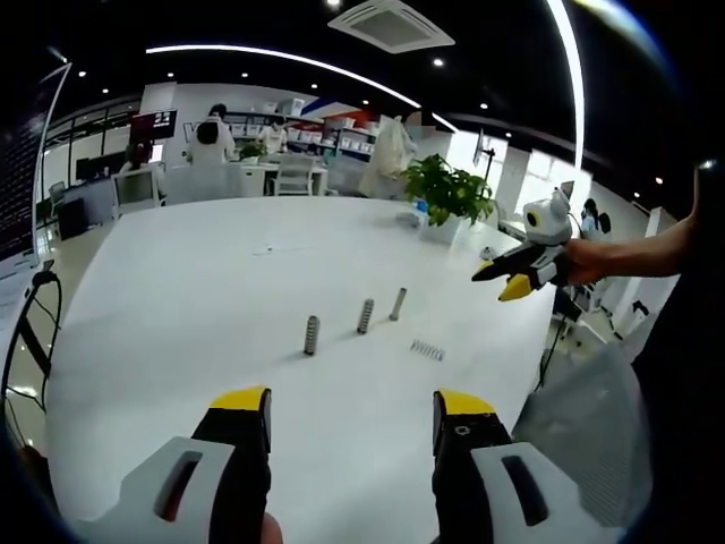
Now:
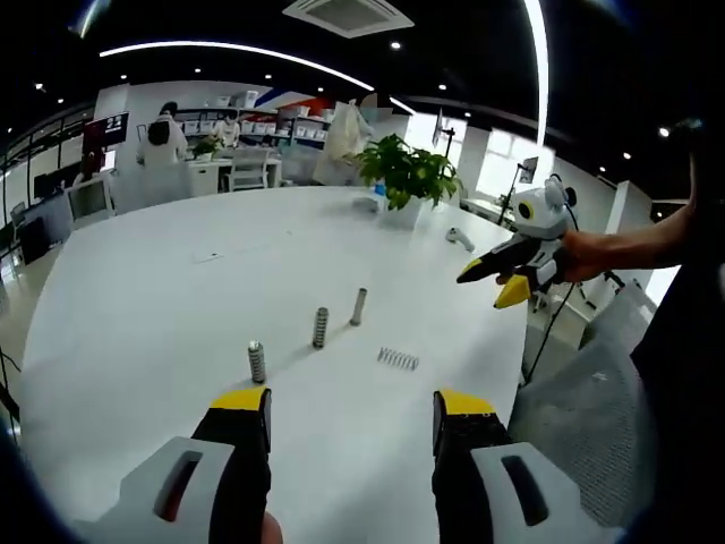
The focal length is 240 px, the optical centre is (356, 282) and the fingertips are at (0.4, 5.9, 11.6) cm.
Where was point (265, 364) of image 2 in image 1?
[318, 338]
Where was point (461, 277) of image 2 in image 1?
[476, 275]
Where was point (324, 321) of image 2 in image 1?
[370, 310]
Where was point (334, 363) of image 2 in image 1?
[373, 349]
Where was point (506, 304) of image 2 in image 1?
[509, 297]
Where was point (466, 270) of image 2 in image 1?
[480, 270]
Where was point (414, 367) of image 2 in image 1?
[440, 359]
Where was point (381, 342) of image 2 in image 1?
[414, 335]
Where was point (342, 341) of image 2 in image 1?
[381, 331]
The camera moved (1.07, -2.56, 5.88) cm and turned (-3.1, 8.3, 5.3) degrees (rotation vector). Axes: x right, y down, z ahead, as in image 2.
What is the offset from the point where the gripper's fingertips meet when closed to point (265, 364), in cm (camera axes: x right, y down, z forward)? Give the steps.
In image 1: (318, 338)
Lens distortion: too large to triangulate
Depth by eye ≈ 25.6 cm
Right of the camera ≈ -10.7 cm
Down from the camera ≈ 9.6 cm
Offset = (right, down, depth) - fingertips = (-10.7, 9.6, 25.6) - (0.4, 5.9, 11.6) = (-11.1, 3.7, 14.0) cm
Between the fingers? no
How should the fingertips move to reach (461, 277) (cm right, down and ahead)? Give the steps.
In image 1: (476, 275)
Lens distortion: too large to triangulate
Depth by eye ≈ 32.0 cm
Right of the camera ≈ 15.0 cm
Down from the camera ≈ -0.8 cm
Offset = (right, down, depth) - fingertips = (15.0, -0.8, 32.0) - (0.4, 5.9, 11.6) = (14.6, -6.7, 20.4) cm
Between the fingers? no
